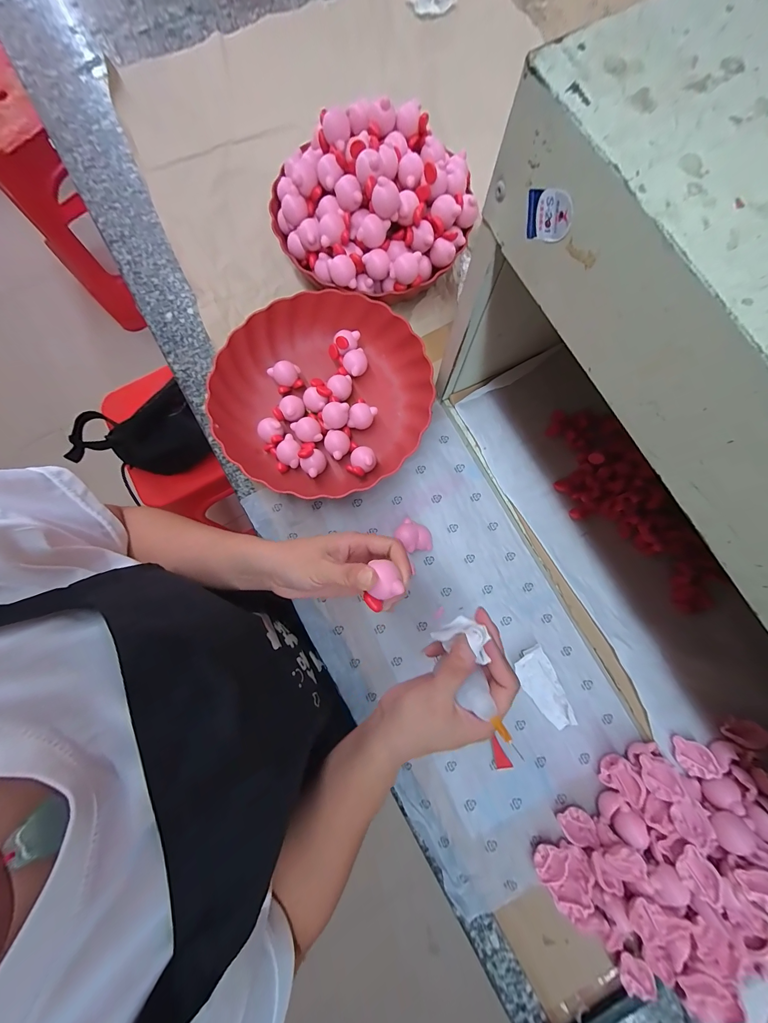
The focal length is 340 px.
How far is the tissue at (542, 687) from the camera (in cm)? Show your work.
Edge pixels: (525, 651), (562, 730)
Actual span ≈ 9.0 cm
Apparent span = √((562 - 525)² + (730 - 651)²) = 87 px
Distance = focal length · actual span / apparent span = 340 · 9.0 / 87 = 35.2 cm
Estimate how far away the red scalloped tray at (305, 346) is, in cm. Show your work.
Edge pixels: (206, 395), (434, 395)
Actual span ≈ 26.2 cm
Apparent span = 434 - 206 = 228 px
Distance = focal length · actual span / apparent span = 340 · 26.2 / 228 = 39.1 cm
